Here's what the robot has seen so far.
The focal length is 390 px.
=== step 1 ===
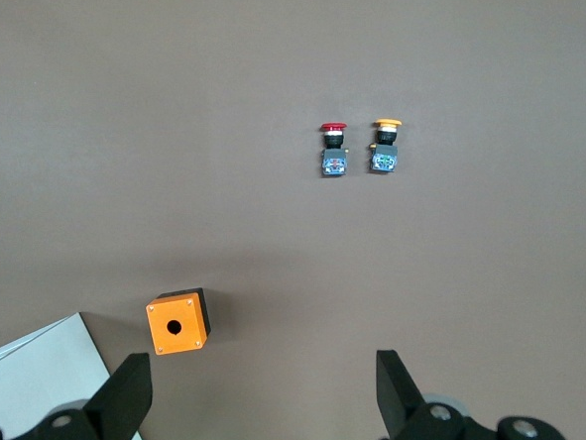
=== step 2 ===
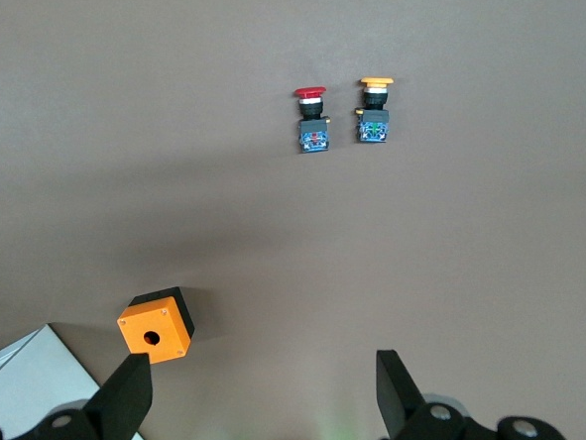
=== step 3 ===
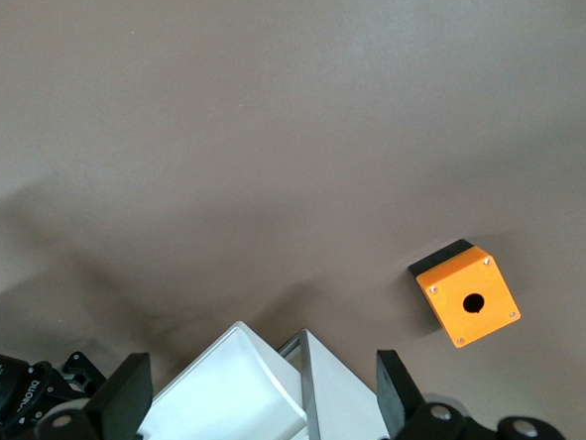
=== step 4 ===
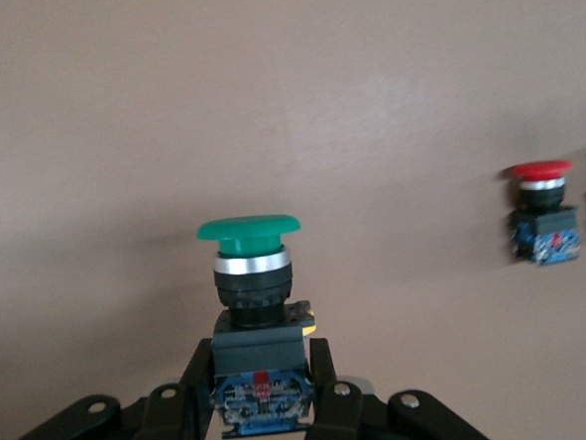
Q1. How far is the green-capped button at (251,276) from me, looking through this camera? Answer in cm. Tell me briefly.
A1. 12.9 cm, roughly.

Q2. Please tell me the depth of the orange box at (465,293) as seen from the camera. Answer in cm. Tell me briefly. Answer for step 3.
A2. Around 38.1 cm.

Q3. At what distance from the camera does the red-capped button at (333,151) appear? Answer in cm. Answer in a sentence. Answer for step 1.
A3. That's 57.3 cm.

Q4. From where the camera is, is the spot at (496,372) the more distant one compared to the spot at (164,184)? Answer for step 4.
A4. yes

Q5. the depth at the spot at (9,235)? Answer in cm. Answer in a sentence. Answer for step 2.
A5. It's roughly 53.0 cm from the lens.

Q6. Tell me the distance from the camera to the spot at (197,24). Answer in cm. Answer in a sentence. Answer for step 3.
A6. It's roughly 38.5 cm from the lens.

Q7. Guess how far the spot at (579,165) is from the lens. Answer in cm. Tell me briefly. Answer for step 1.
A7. Depth: 60.2 cm.

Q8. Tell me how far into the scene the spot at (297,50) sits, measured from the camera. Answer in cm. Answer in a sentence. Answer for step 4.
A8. It's 28.5 cm away.

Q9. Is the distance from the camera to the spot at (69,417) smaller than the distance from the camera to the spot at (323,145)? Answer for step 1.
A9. yes

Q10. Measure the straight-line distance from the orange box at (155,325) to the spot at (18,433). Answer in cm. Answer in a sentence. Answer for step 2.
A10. That's roughly 18.9 cm.

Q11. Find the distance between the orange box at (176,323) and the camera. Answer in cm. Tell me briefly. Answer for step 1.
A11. 57.4 cm.

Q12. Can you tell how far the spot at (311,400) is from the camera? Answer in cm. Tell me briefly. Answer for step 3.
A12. Estimated at 32.8 cm.

